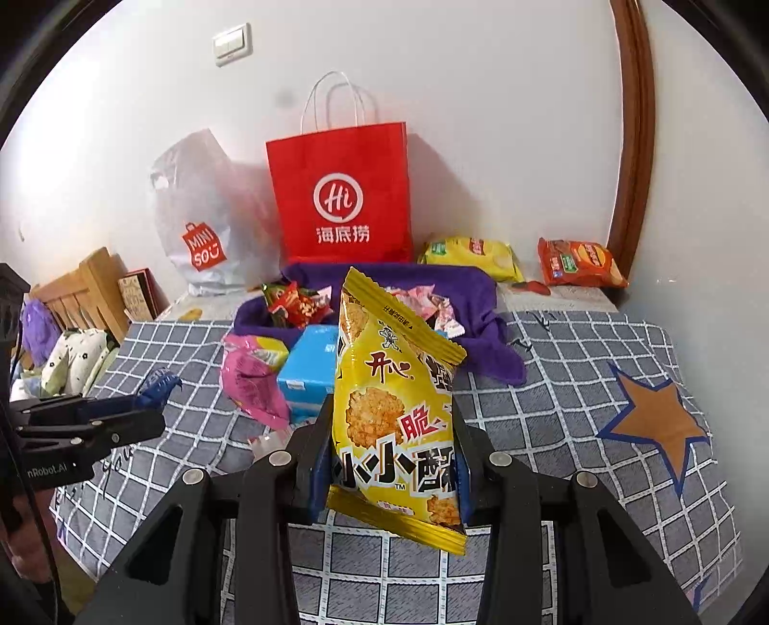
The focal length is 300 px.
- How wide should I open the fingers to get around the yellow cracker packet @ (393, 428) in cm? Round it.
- My estimate is 4 cm.
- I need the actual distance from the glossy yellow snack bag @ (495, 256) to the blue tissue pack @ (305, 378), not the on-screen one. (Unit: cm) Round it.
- My estimate is 40 cm.
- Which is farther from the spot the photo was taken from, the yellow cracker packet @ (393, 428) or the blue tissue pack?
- The blue tissue pack, I'd say.
